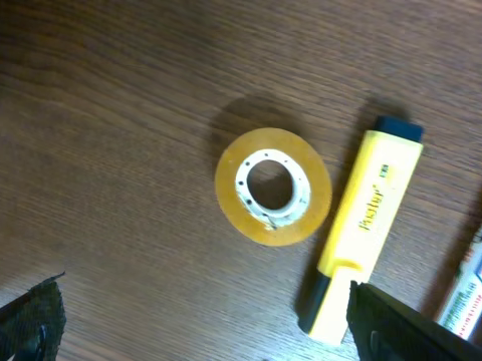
Prompt: The tape roll would fall on which page of a book spread, left or right, if the image is printed mirrored?
Response: Left

Prompt: Would the tape roll survive a crop that discards everything to the right of the gripper?
Response: No

